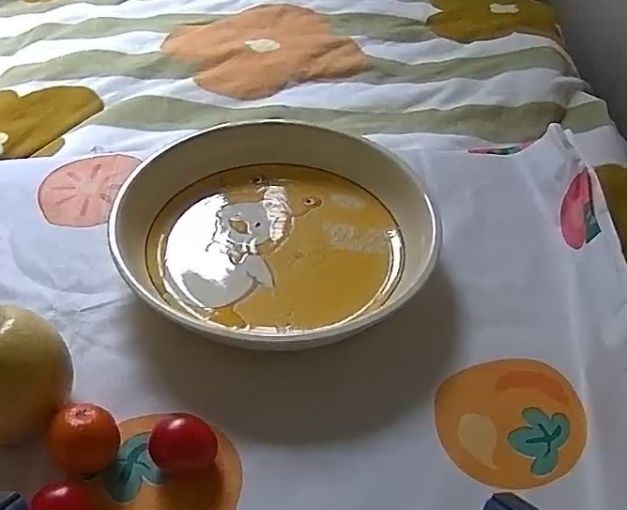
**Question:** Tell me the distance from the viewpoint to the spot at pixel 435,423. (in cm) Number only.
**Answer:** 36.2

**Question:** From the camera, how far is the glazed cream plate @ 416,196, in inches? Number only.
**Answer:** 17.6

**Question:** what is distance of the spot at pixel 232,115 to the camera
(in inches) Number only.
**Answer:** 34.6

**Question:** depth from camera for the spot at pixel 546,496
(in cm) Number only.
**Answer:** 33.2

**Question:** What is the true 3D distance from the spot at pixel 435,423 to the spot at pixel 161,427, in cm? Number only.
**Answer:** 14.4

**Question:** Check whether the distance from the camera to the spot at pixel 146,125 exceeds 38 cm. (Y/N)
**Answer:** Y.

